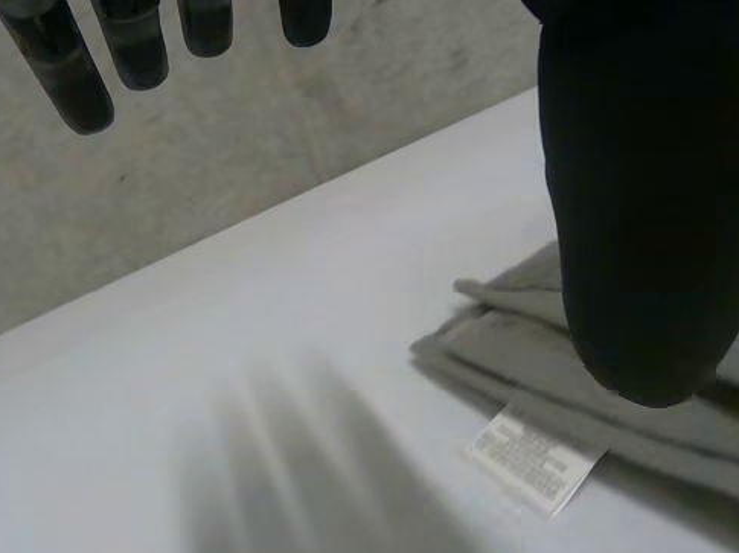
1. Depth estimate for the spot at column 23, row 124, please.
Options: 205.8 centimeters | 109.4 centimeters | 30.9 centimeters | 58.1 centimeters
58.1 centimeters
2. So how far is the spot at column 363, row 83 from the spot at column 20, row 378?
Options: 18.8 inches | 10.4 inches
18.8 inches
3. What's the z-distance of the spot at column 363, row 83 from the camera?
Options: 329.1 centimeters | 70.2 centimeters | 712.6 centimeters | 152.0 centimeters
70.2 centimeters
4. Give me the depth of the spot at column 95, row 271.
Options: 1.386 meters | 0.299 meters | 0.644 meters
0.644 meters
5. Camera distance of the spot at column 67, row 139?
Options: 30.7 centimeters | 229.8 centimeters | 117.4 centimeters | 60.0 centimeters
60.0 centimeters
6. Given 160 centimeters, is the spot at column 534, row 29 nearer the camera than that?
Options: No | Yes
Yes
